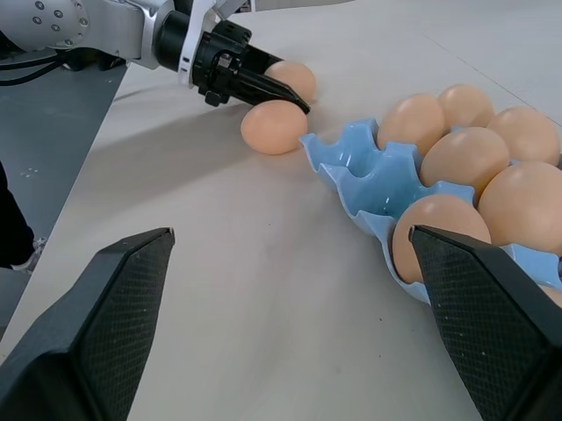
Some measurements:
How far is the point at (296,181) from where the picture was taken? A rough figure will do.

around 25 centimeters

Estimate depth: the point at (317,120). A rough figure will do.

around 32 centimeters

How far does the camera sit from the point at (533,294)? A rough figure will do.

around 6 centimeters

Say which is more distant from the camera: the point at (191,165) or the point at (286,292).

the point at (191,165)

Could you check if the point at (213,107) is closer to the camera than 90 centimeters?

yes

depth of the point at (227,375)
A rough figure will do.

around 15 centimeters

